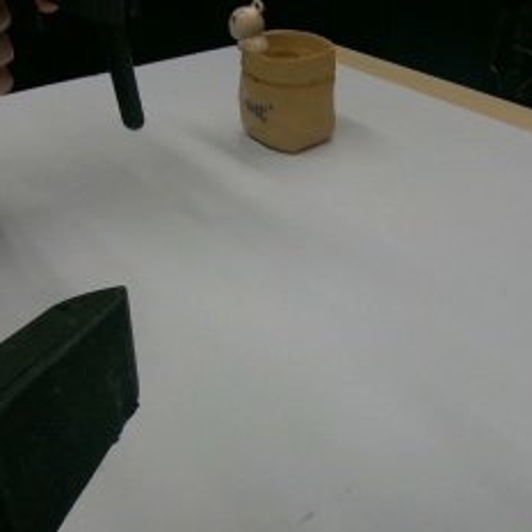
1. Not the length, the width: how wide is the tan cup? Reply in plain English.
It measures about 74 mm.
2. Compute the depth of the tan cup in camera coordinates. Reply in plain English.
The tan cup sits about 369 mm away.
